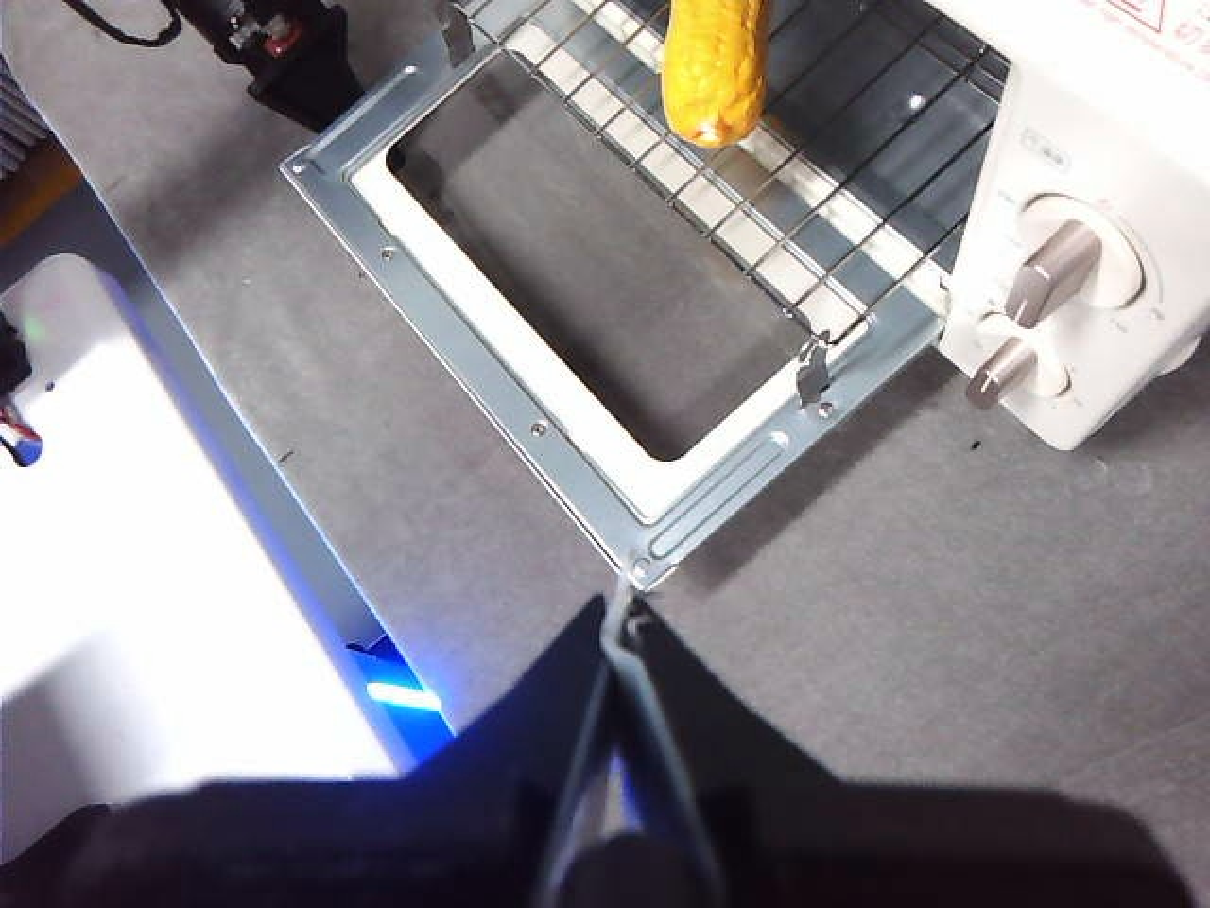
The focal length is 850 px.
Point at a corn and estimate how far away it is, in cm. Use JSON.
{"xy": [713, 65], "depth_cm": 31.2}
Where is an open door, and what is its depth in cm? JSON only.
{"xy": [570, 464], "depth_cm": 36.5}
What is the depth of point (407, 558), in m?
0.413
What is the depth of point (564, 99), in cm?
45.5
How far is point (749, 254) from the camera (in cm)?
40.2
